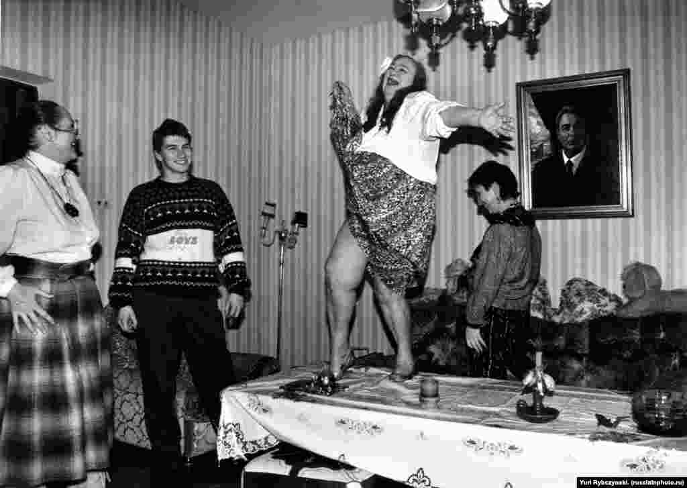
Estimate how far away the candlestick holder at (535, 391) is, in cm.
165.6
